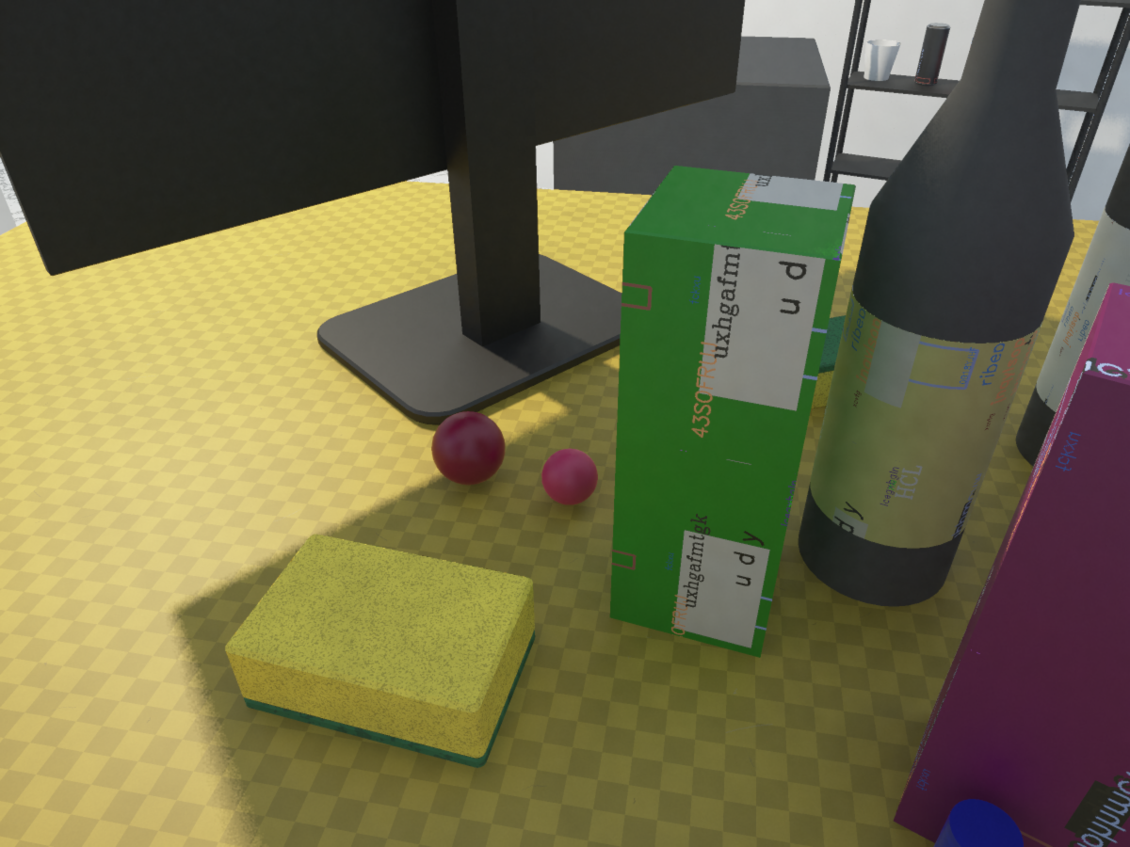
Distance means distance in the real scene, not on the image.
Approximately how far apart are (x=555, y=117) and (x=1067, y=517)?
0.458m

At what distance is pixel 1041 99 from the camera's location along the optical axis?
0.947 feet

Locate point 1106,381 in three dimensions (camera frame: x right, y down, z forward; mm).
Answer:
(130, -10, 198)

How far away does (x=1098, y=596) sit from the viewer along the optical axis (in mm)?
226

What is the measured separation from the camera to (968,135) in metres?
0.297

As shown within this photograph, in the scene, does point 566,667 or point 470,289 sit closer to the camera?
point 566,667

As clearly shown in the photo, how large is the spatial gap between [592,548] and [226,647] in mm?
187

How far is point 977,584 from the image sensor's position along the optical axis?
419 millimetres

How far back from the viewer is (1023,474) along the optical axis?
19.32 inches

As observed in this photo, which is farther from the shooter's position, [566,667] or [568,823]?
[566,667]

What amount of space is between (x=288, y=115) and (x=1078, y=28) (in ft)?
8.600

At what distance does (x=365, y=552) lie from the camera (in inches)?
15.13

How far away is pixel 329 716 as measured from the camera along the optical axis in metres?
0.347

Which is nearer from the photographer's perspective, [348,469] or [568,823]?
[568,823]

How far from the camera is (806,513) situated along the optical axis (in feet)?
1.401

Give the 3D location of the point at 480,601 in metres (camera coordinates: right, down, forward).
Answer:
(-0.037, 0.078, 0.359)

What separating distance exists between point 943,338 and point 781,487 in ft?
0.282
